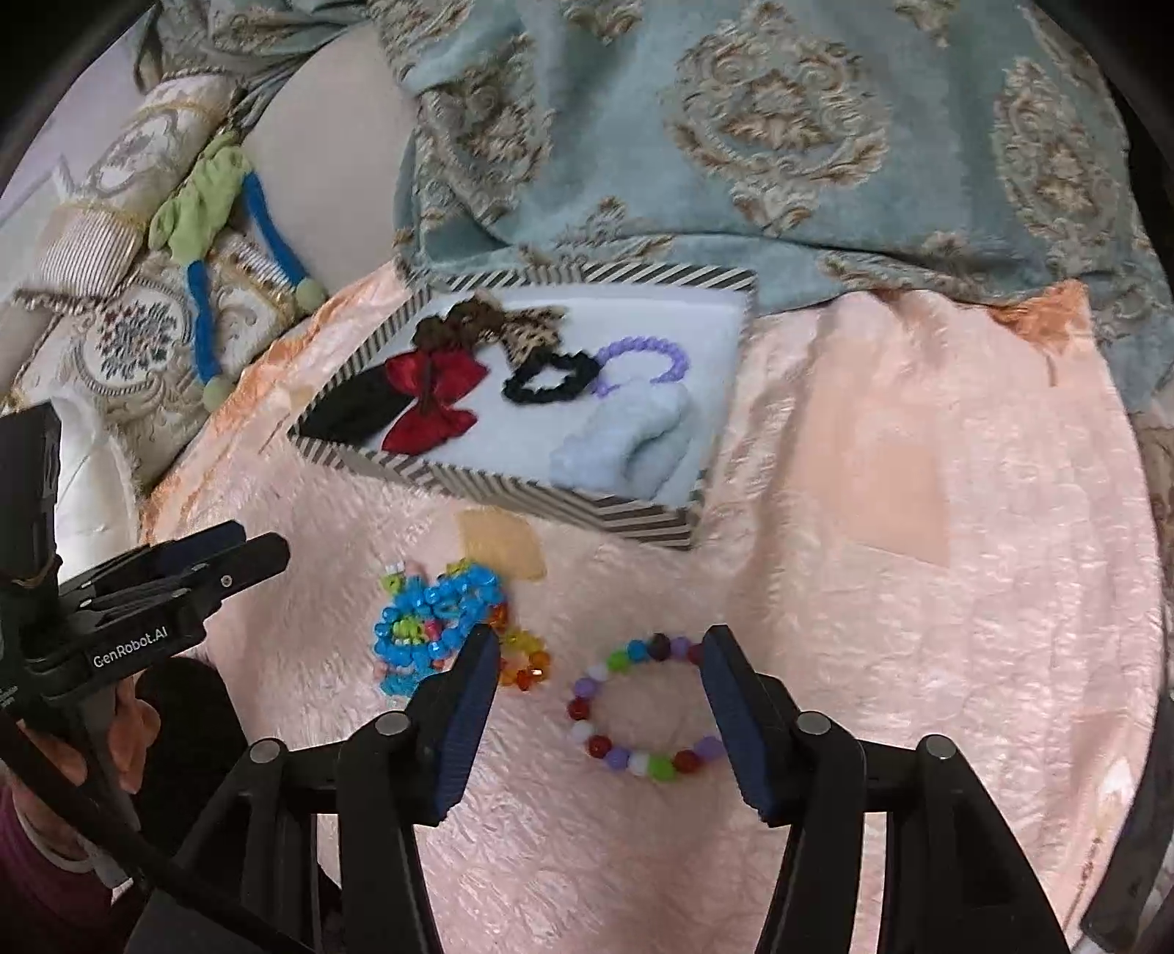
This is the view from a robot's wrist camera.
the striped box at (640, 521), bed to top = 32 mm
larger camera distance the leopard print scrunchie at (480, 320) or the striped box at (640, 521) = the leopard print scrunchie
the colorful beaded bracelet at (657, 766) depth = 148 mm
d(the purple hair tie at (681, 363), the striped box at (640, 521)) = 134 mm
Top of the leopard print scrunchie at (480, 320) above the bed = 40 mm
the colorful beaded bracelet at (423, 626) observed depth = 208 mm
